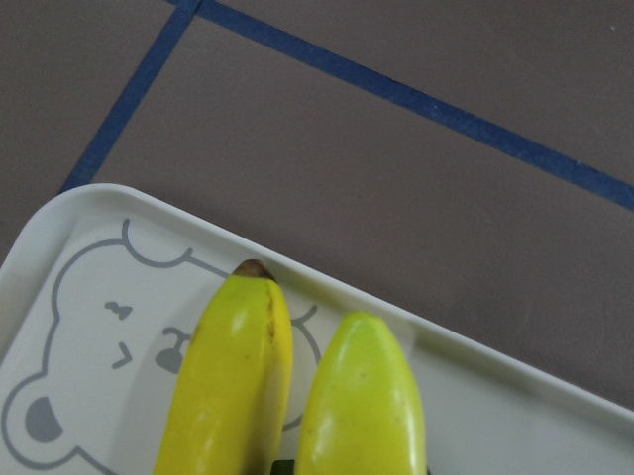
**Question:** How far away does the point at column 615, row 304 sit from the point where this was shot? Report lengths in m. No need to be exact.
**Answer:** 0.17m

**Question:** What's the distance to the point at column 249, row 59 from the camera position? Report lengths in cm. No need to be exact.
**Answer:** 20cm

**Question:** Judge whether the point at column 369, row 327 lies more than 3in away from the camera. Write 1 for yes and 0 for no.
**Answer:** 1

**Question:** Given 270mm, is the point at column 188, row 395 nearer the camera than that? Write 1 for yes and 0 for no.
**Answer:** 1

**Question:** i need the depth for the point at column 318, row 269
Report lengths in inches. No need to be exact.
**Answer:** 7in

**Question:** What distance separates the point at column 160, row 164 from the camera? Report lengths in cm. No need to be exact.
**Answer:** 19cm

